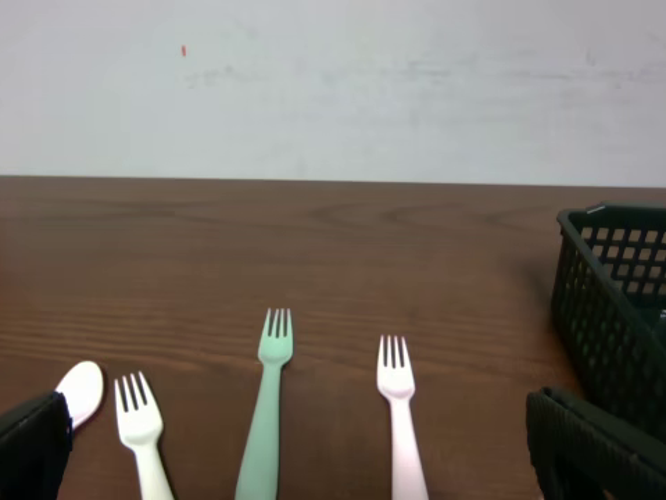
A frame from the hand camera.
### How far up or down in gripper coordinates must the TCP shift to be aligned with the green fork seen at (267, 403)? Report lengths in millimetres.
151 millimeters down.

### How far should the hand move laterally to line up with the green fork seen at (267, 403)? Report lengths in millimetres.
29 millimeters to the left.

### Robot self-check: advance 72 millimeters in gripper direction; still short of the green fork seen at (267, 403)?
Yes.

